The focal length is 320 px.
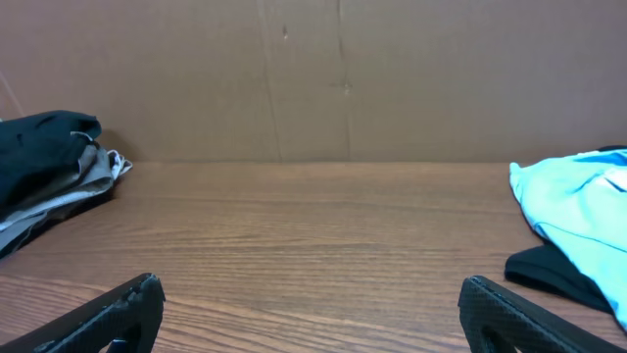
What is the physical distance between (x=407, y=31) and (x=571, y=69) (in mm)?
266

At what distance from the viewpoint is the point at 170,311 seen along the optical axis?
33.6 cm

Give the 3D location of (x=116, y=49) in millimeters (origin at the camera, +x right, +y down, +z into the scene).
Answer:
(-407, -262, 658)

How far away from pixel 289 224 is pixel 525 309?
1.331ft

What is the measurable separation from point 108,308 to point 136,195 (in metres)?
0.60

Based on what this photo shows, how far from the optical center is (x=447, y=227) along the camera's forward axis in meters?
0.42

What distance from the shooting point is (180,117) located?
27.37 inches

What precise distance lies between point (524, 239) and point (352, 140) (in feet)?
1.12

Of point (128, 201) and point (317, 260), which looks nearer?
point (317, 260)

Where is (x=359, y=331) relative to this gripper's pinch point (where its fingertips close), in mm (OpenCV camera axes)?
(45, 110, 197)

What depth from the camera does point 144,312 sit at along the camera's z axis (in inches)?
3.35

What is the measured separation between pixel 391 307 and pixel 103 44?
74.1cm

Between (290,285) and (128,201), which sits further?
(128,201)

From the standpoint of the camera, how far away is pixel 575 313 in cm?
28.6

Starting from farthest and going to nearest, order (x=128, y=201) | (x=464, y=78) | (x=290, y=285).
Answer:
(x=128, y=201), (x=464, y=78), (x=290, y=285)

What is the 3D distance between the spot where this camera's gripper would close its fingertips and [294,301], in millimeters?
257

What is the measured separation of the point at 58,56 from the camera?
698 millimetres

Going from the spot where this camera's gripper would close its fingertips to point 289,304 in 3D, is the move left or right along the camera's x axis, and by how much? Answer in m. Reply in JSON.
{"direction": "left", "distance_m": 0.022}

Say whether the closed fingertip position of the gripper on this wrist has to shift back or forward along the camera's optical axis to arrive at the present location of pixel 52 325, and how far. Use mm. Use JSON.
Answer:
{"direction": "back", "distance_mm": 33}

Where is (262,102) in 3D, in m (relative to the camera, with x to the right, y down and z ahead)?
(-0.098, -0.146, 0.640)

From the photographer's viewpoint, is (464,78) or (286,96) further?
(286,96)

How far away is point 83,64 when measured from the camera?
691 millimetres

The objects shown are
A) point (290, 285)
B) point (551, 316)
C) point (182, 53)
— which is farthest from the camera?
point (182, 53)

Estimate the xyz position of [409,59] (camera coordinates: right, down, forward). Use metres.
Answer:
(0.171, -0.201, 0.549)

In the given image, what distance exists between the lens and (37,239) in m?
0.49

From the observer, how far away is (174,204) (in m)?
0.56

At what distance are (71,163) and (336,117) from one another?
473mm
